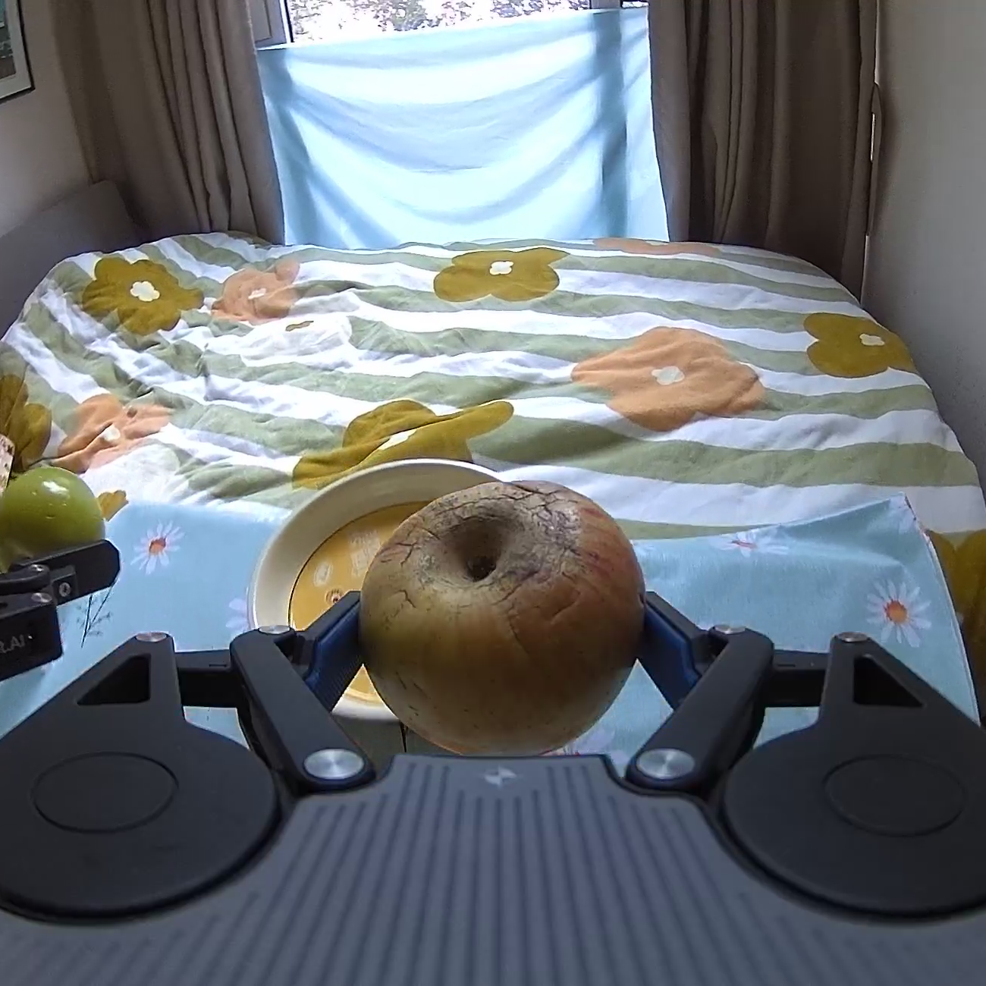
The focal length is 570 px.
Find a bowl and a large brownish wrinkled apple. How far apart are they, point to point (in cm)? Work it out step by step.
Bowl: at (315, 560), depth ~ 38.9 cm
Large brownish wrinkled apple: at (500, 607), depth ~ 10.2 cm
Offset in the image plane ~ 13.8 cm
Depth offset = 38.9 - 10.2 = 28.7 cm
Distance = sqrt(offset in the image plane**2 + depth offset**2) = sqrt(13.8**2 + 28.7**2) = 31.8 cm
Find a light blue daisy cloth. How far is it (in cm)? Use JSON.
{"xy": [854, 569], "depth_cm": 34.0}
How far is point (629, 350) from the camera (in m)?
0.897
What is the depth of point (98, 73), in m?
1.062
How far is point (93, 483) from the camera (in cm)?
75.4
